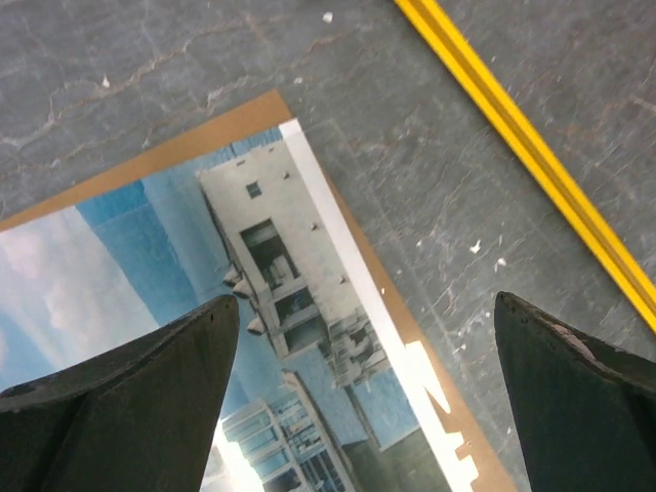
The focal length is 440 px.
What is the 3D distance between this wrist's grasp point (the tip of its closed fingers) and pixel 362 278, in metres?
0.162

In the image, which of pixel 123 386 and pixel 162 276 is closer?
pixel 123 386

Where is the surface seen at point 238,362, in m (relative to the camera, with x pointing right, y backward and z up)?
(-0.057, -0.292, -0.075)

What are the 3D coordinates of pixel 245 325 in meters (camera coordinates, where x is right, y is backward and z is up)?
(-0.053, -0.295, -0.052)

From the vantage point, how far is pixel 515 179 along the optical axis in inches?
13.43

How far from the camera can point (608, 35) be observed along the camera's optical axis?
0.370 m

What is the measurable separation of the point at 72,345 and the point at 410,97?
0.279 metres

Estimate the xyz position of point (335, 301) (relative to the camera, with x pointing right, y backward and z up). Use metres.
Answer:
(0.006, -0.306, -0.038)

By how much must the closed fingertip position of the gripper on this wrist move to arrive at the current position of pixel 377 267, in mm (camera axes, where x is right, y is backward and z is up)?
(23, -164, 4)

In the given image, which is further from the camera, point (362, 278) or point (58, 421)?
point (362, 278)

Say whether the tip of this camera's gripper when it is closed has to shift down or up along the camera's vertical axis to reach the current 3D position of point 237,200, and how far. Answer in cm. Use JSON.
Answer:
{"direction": "up", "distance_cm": 4.9}

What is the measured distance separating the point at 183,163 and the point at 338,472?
0.229 meters

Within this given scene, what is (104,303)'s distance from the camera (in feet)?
0.919

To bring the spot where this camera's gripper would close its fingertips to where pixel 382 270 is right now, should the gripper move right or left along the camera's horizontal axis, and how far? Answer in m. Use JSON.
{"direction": "right", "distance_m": 0.027}

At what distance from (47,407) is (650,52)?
1.637ft

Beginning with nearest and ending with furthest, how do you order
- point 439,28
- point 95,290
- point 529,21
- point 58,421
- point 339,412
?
1. point 58,421
2. point 95,290
3. point 339,412
4. point 439,28
5. point 529,21

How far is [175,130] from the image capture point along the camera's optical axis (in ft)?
0.981

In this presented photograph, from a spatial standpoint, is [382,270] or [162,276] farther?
[382,270]

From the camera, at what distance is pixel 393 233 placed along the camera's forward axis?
31.9cm

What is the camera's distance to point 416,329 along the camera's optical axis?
31.5 centimetres

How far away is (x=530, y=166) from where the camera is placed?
1.114ft

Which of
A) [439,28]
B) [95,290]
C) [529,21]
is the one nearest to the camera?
[95,290]

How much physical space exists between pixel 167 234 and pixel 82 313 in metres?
0.067

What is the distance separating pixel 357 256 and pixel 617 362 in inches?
9.15

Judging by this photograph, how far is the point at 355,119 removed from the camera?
12.64 inches

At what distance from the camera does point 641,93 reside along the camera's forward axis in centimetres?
37.2

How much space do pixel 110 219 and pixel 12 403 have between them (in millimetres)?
238
